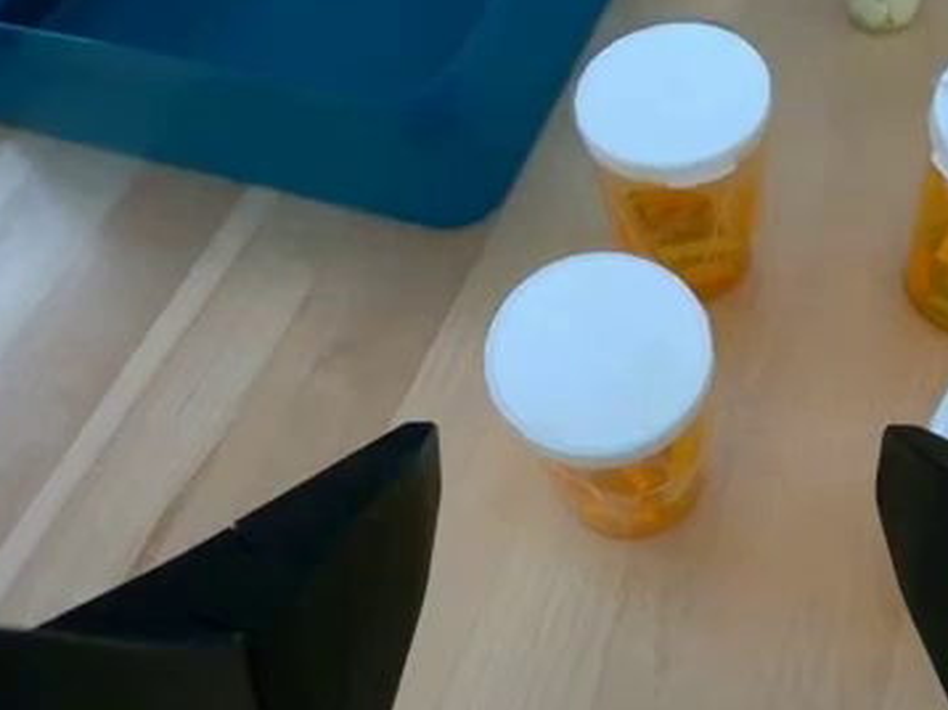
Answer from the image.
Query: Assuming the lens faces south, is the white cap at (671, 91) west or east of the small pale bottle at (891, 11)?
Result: east
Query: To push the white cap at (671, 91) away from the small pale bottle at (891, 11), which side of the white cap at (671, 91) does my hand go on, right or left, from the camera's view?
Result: right
